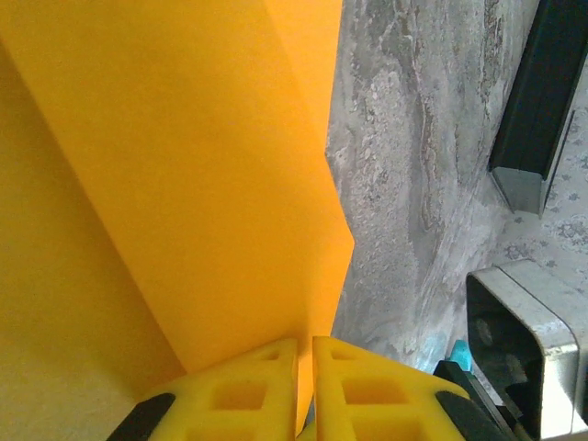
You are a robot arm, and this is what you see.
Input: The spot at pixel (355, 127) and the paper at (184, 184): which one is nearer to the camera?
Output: the paper at (184, 184)
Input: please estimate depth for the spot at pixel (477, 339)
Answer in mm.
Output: ~138 millimetres
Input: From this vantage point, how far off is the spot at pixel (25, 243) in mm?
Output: ~48 millimetres
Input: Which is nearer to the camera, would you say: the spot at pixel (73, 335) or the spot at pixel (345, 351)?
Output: the spot at pixel (73, 335)
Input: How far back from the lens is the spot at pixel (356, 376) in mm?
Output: ~69 millimetres
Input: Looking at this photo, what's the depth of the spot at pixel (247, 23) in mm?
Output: ~64 millimetres
